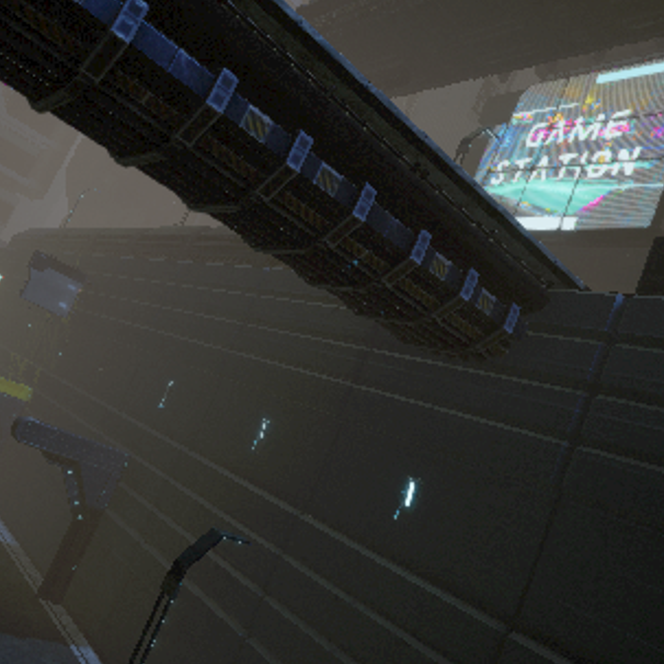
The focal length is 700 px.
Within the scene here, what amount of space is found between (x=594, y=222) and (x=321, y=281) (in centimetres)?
1767

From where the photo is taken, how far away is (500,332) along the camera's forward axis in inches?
501

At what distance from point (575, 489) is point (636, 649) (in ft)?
8.05

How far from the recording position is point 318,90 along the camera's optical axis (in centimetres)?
964

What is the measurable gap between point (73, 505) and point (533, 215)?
67.9ft

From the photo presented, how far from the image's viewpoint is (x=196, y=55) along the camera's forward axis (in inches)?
358

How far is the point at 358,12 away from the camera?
27.3 metres

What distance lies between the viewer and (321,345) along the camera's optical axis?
17.9 metres

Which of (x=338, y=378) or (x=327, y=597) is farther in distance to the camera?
(x=338, y=378)

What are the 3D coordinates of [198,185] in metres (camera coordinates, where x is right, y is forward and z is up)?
(-1.99, 10.63, 2.21)

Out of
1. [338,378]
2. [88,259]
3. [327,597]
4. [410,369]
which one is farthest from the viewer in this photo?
[88,259]

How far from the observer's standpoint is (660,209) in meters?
24.7

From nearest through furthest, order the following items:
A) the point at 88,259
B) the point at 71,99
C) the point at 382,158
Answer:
the point at 71,99, the point at 382,158, the point at 88,259

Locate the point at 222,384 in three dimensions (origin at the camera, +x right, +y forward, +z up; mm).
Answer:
(-3229, 21053, -1554)

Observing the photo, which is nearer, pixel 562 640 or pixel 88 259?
pixel 562 640

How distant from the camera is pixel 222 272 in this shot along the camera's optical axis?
78.0 ft

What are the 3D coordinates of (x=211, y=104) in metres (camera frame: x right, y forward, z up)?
(-1.49, 8.86, 2.86)

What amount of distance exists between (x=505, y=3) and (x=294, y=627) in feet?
65.9

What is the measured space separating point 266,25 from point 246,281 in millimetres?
13297

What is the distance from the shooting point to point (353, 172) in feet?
34.7

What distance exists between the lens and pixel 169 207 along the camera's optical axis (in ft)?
245

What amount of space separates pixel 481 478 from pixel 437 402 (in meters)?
2.01
